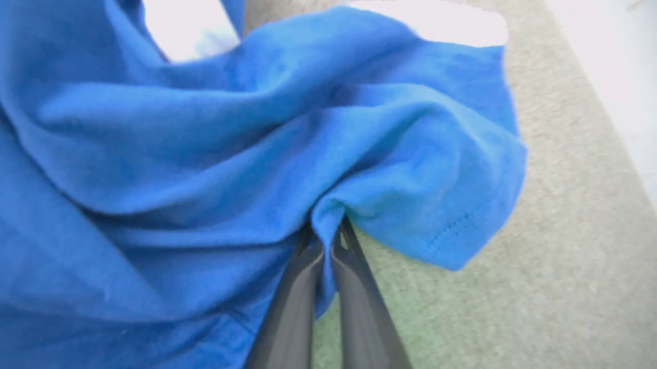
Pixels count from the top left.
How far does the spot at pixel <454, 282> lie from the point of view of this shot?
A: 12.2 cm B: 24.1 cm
A
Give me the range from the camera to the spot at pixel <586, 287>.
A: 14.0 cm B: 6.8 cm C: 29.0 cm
A
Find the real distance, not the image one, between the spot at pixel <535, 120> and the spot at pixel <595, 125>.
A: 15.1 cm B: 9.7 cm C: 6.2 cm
C
